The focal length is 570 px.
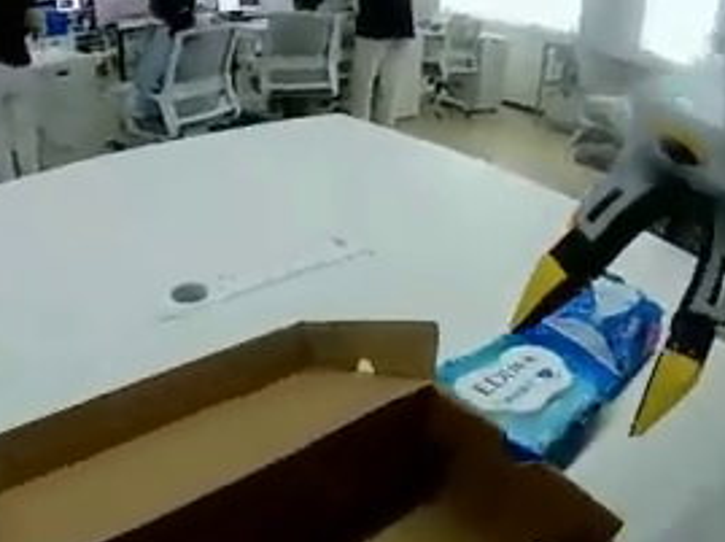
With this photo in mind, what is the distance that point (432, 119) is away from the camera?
4254mm

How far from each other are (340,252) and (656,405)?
0.50 metres

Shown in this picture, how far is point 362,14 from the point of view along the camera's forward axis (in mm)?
3352

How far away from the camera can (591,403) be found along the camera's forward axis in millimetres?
430

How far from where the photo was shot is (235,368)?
43.9cm

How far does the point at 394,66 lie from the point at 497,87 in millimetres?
1476

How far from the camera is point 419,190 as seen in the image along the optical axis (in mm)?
922

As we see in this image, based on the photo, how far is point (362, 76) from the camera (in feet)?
11.63

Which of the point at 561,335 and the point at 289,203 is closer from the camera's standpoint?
the point at 561,335

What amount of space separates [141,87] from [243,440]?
2577 mm

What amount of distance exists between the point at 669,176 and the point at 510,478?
19.6 cm

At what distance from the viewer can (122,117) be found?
2728 millimetres

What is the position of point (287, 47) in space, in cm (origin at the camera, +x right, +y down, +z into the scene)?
(-41.4, -130.9, 311.0)

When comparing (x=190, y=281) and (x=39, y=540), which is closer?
(x=39, y=540)

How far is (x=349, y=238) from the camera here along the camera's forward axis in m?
0.74

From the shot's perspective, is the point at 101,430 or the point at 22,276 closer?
the point at 101,430

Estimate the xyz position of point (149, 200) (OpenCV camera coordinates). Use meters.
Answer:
(-0.323, -0.111, 0.823)

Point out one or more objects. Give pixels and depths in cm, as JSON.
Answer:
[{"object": "blue wipes pack", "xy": [553, 368], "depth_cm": 45.3}]
